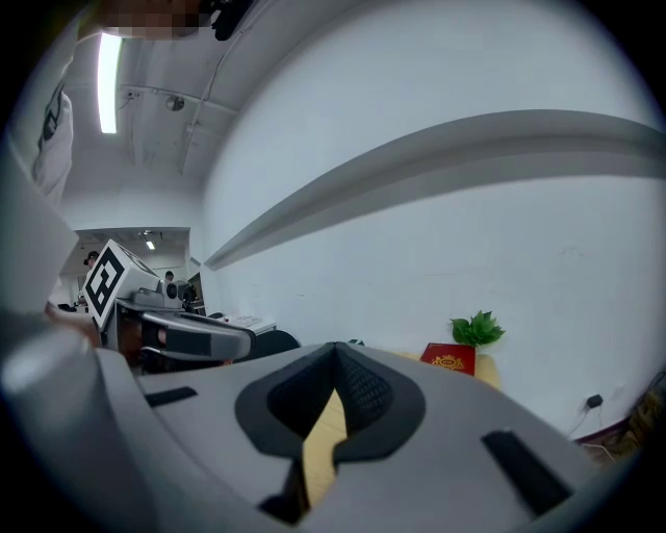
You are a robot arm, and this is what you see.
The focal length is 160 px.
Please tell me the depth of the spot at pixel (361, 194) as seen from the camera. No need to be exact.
From the viewpoint of this photo, the spot at pixel (361, 194) is 66 centimetres away.
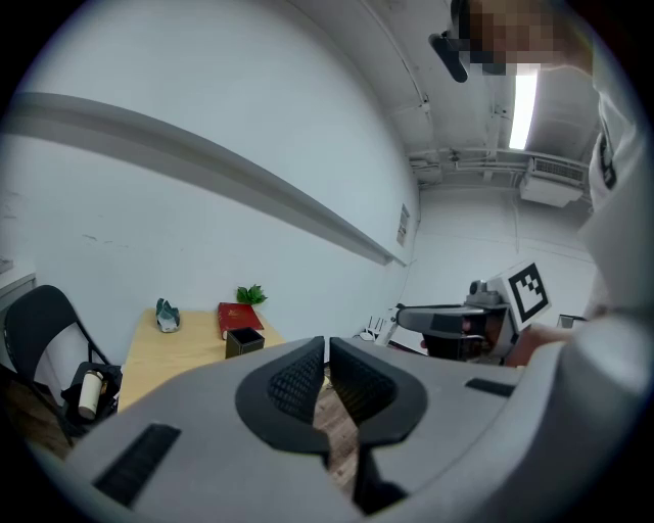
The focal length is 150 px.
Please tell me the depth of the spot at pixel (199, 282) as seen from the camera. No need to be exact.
From the viewpoint of this photo, the spot at pixel (199, 282) is 65 centimetres away.
